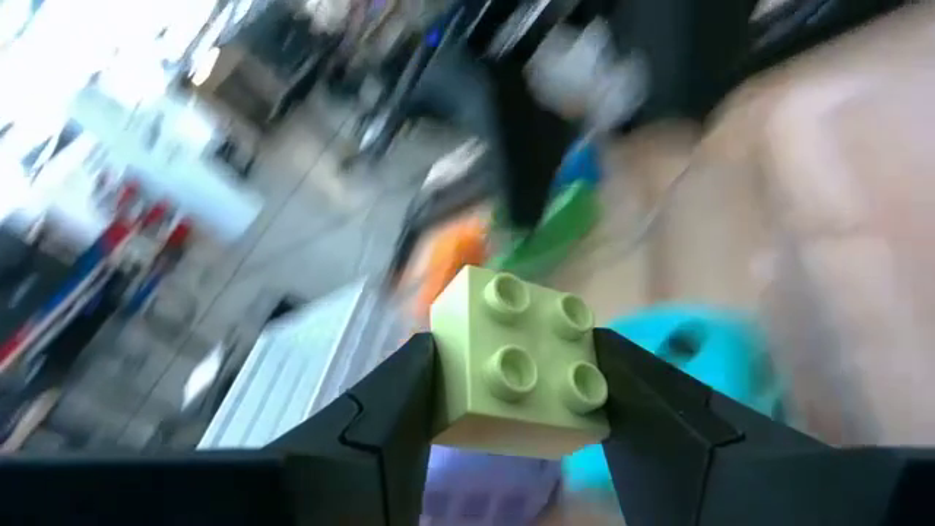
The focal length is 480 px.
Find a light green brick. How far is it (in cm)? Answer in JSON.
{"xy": [523, 385], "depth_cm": 8.5}
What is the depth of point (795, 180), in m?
0.32
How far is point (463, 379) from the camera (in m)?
0.08
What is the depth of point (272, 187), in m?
4.25
